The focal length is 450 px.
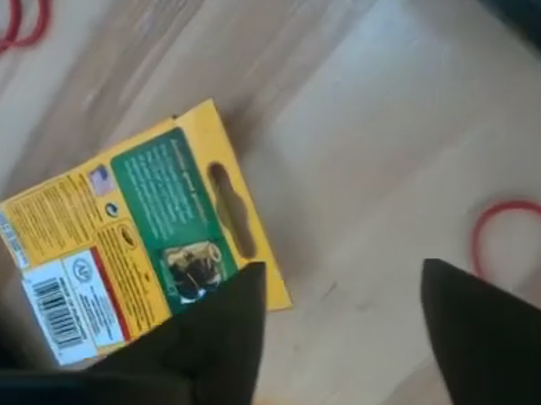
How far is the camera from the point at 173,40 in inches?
6.15

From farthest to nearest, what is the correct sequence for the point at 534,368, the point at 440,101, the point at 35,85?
1. the point at 35,85
2. the point at 440,101
3. the point at 534,368

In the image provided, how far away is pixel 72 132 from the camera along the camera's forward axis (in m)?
0.181

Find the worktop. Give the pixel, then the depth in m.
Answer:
(418,143), 0.131 m

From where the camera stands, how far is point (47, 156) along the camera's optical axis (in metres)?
0.189

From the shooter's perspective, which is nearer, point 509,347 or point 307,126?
point 509,347

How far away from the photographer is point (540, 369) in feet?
0.194

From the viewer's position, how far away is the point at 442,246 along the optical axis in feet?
0.441

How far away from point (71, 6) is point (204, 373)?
0.518 feet

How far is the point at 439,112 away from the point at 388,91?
0.016 meters

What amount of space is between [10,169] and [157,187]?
3.28 inches

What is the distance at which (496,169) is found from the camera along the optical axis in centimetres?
12.4

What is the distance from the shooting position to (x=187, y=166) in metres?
0.150

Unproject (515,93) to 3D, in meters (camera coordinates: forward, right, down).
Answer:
(0.118, 0.068, -0.030)

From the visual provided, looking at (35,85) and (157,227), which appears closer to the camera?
(157,227)

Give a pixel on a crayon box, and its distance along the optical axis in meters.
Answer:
(133, 248), 0.167 meters

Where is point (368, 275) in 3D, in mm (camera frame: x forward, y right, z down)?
(146, 33, 24)

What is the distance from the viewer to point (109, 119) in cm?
17.3

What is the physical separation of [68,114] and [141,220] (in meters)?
0.056
